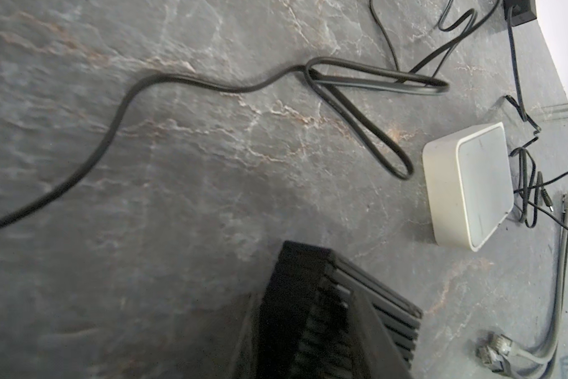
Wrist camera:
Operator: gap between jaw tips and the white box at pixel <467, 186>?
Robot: 14.6 cm.
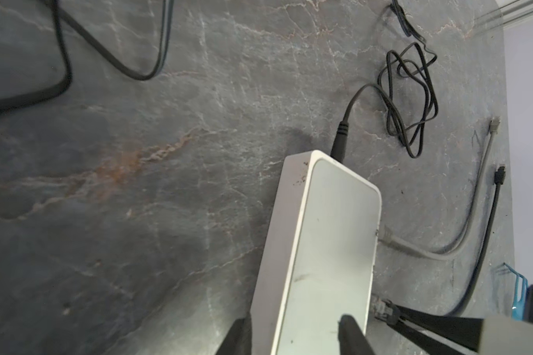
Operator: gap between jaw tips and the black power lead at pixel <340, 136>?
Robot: 10.6 cm.
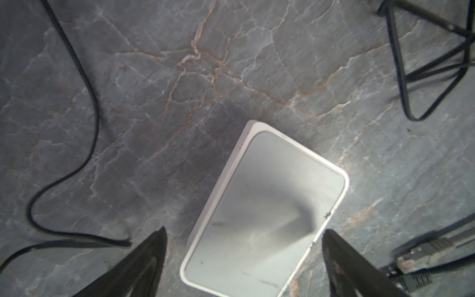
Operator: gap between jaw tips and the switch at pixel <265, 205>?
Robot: 2.4 cm.
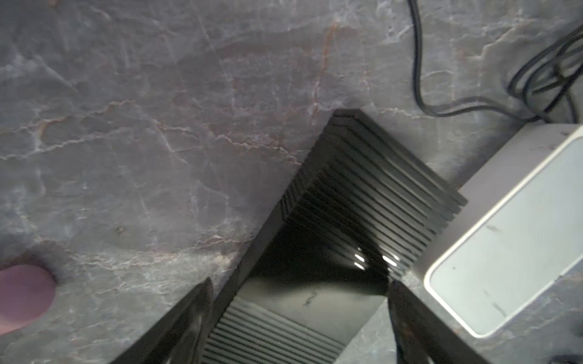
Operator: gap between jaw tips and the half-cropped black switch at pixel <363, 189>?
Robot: 5.6 cm.
